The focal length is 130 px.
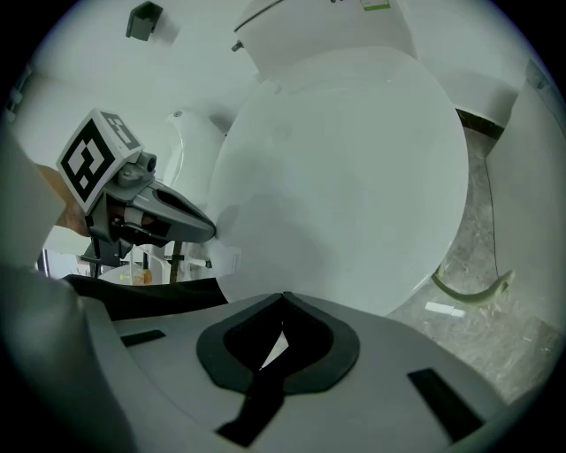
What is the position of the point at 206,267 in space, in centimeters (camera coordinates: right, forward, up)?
(-64.9, 100.0, -32.0)

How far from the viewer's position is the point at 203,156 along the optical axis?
71.6 cm

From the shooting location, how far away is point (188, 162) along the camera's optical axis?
2.169 ft

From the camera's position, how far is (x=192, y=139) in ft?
2.03

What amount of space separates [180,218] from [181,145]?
2.788 feet

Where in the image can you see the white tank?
(319, 22)

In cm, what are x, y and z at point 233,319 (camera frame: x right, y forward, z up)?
(-2.9, 6.3, -5.0)

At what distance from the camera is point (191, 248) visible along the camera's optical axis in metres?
1.02

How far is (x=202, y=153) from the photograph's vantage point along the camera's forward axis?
705 millimetres

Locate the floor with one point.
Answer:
[496, 335]

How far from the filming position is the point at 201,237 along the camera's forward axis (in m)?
0.15

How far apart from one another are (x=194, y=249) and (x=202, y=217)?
114.8 centimetres

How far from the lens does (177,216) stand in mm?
115

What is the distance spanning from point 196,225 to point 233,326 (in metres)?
0.12

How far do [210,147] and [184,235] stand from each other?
0.88 metres

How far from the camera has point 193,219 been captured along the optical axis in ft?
0.44

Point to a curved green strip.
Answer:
(474,298)
